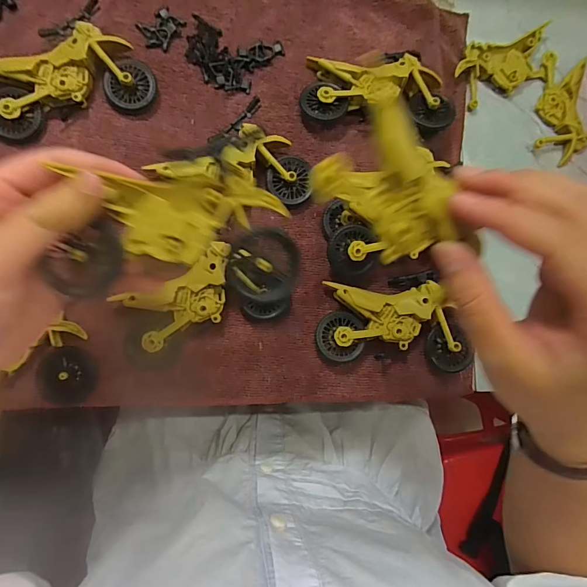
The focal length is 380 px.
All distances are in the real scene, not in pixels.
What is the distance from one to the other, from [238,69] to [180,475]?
0.34 meters

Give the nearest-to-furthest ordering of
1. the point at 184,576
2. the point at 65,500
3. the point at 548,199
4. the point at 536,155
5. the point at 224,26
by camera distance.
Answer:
1. the point at 548,199
2. the point at 184,576
3. the point at 224,26
4. the point at 536,155
5. the point at 65,500

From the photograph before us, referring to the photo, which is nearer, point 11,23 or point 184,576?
point 184,576

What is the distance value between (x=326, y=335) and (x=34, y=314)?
180mm

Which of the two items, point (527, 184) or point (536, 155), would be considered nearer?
point (527, 184)

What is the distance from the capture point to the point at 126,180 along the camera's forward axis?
173 mm

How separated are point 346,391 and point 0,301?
0.720ft

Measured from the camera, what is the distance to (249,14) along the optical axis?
30.5cm

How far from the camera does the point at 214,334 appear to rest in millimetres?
276

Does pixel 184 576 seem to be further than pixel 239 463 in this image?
No

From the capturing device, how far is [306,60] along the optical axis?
30.5cm

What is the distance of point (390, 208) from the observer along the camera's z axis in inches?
6.04

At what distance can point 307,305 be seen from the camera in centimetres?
28.9

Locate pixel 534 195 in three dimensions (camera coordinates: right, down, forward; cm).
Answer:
(9.5, -3.9, 15.0)

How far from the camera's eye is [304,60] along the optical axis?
1.005 feet

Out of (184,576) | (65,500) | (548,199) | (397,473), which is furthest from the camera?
(65,500)

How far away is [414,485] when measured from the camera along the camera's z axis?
388 mm

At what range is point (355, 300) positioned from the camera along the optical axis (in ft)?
0.91

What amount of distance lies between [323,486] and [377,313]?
0.16 meters

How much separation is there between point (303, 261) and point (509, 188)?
0.16 m

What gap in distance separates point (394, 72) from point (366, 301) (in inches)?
7.04

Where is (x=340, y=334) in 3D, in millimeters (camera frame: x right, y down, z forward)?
(34, 30, 273)

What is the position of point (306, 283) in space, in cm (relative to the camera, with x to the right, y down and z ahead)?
(1.0, -0.8, 29.0)
